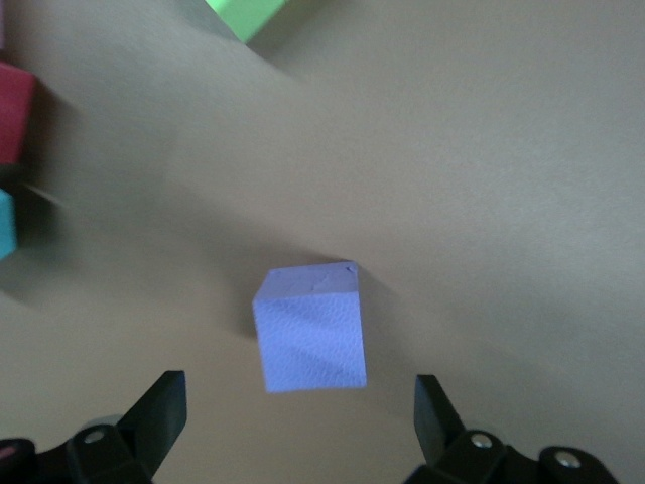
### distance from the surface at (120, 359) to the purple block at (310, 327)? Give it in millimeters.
It comes to 175mm.

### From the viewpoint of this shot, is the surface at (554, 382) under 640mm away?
yes

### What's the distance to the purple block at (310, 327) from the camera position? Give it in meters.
Its depth is about 0.213m.

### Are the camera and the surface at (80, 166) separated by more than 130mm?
yes

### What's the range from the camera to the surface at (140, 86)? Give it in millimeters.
I'd say 246mm.

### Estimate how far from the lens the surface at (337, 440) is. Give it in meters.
The depth is 0.308m.

